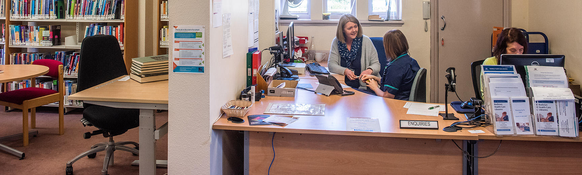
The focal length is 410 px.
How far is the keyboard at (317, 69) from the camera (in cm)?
411.3
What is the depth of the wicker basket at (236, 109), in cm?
223.8
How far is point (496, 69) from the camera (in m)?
2.02
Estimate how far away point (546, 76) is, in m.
2.01
